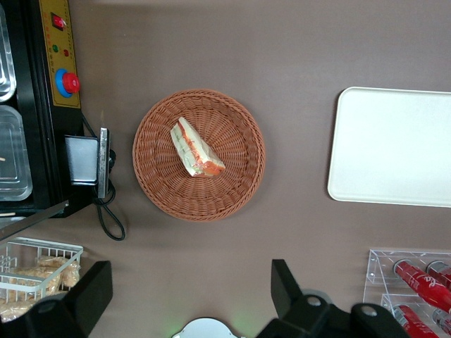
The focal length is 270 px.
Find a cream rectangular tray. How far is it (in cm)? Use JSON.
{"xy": [391, 148], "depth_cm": 64.0}
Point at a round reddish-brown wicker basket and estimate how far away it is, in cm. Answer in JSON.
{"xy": [239, 191], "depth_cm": 63.4}
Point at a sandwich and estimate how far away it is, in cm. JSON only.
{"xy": [196, 148], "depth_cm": 54.3}
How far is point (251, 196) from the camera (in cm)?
61.3
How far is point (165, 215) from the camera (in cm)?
68.6
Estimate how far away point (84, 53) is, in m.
0.622
